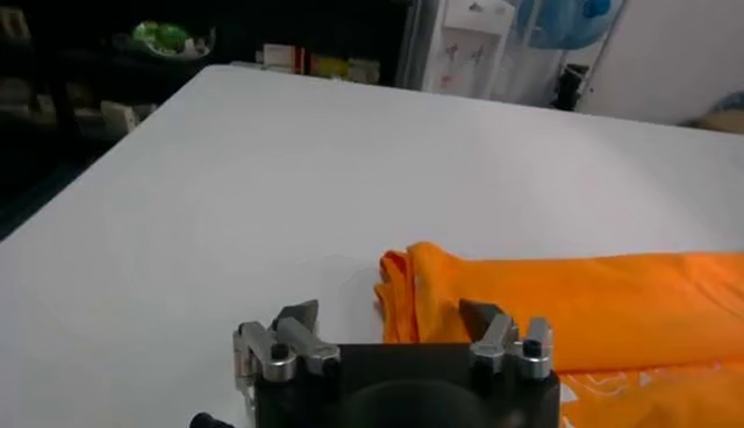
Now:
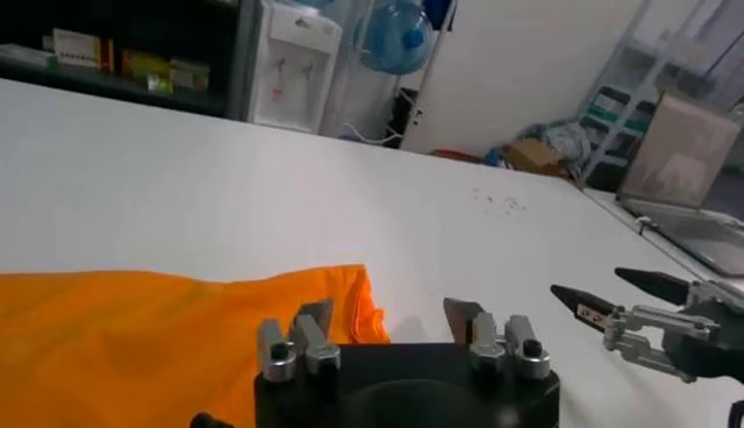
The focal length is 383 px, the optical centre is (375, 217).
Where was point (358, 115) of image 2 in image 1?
[519, 98]
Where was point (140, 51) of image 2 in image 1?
[324, 55]
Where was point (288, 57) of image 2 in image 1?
[460, 43]
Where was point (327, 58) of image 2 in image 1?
[497, 40]
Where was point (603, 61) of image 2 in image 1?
out of view
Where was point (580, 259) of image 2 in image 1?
out of view
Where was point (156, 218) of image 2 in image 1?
[467, 175]
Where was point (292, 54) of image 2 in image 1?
[463, 40]
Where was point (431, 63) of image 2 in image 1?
[611, 35]
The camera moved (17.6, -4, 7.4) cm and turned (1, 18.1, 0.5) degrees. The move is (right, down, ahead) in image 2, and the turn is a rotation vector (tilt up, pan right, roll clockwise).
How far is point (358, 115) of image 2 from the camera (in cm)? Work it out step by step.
Same point in image 1: (519, 98)
Lens distortion: small
Corrected for the turn = (519, 98) rotated by (-1, -18.1, -0.5) degrees = (390, 112)
Disparity in x = 390 - 358 = 32 px
Pixels from centre = 390 - 375 = 15 px
Depth = (focal length * move right - pixels from centre * move ahead) / disparity = (383 * 17.6 - 15 * 7.4) / 32 = (6740.8 - 111) / 32 = 6629.8 / 32 = 207.2 cm
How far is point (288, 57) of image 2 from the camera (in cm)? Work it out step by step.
Same point in image 1: (460, 43)
Lens distortion: small
Corrected for the turn = (460, 43) rotated by (-1, -18.1, -0.5) degrees = (336, 54)
Disparity in x = 336 - 288 = 48 px
Pixels from centre = 336 - 375 = -39 px
Depth = (focal length * move right - pixels from centre * move ahead) / disparity = (383 * 17.6 - (-39) * 7.4) / 48 = (6740.8 - (-288.6)) / 48 = 7029.4 / 48 = 146.4 cm
